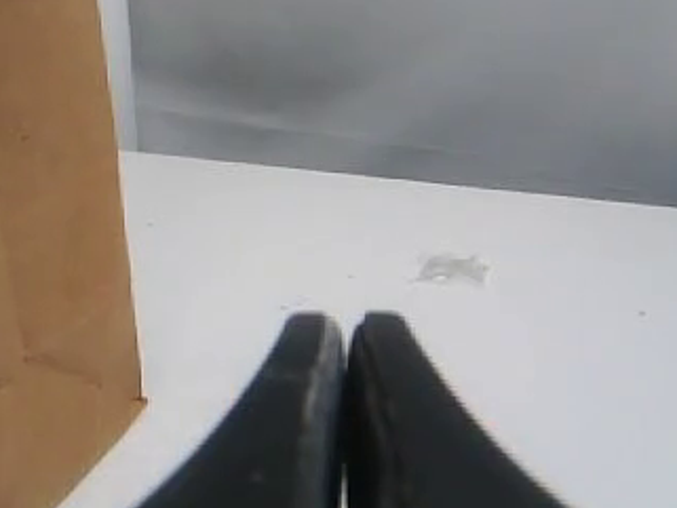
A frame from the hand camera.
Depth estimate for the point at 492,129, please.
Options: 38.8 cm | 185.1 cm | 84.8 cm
84.8 cm
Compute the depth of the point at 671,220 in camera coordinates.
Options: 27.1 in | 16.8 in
27.1 in
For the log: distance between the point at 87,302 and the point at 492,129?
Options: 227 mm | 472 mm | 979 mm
472 mm
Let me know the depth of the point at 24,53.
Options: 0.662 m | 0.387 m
0.387 m
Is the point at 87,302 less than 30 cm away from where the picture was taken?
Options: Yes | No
No
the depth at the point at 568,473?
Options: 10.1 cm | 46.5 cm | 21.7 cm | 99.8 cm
46.5 cm
